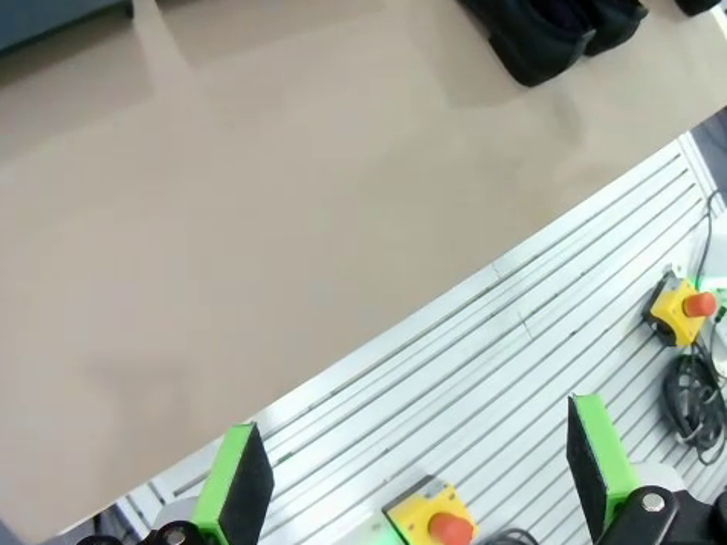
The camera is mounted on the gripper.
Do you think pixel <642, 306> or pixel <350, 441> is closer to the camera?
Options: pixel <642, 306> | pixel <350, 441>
pixel <350, 441>

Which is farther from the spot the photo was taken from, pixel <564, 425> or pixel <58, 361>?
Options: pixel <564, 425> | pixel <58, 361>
pixel <564, 425>

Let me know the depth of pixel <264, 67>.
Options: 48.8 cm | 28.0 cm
48.8 cm

